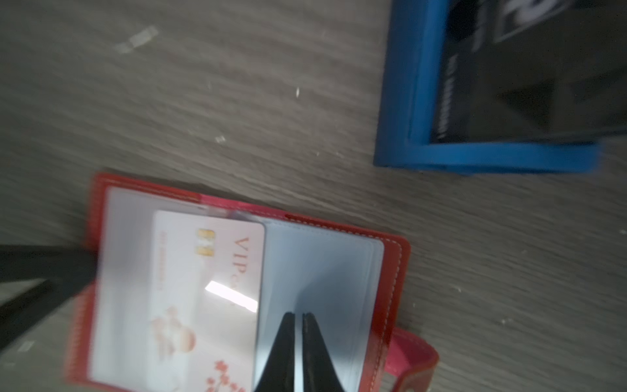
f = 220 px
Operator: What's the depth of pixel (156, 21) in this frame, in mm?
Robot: around 103 mm
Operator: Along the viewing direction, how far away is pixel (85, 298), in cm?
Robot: around 11.2 cm
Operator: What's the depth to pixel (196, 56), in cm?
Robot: around 10.2 cm
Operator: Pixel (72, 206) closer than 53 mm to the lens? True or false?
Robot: false
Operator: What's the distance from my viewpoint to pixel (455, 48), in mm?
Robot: around 73 mm
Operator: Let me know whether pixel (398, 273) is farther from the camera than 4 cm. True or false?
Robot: true
